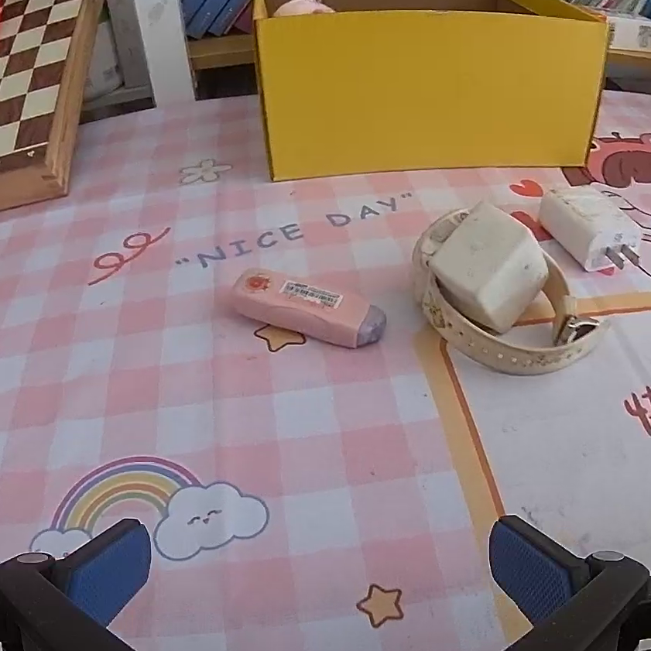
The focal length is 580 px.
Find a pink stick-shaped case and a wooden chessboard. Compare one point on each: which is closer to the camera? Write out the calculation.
Pink stick-shaped case: at (307, 317), depth ≈ 26.9 cm
Wooden chessboard: at (8, 99), depth ≈ 37.5 cm
Comparison: 26.9 < 37.5
Answer: pink stick-shaped case
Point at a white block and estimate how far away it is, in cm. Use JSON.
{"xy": [489, 277], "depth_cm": 23.5}
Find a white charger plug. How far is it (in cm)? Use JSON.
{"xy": [590, 228], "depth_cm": 29.0}
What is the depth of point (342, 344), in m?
0.27
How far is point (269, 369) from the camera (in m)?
0.27
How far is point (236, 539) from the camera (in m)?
0.21
